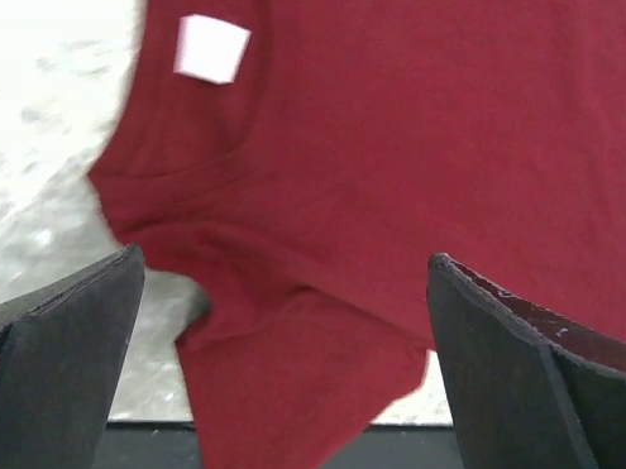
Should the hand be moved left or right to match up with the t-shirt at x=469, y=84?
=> Confirmed: right.
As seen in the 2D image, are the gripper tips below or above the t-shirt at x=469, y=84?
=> The gripper tips appear below the t-shirt at x=469, y=84 in the 2D image.
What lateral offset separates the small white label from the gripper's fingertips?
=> Close to 4.9 cm left.
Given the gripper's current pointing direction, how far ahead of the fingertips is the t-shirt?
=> Roughly 23.1 cm.
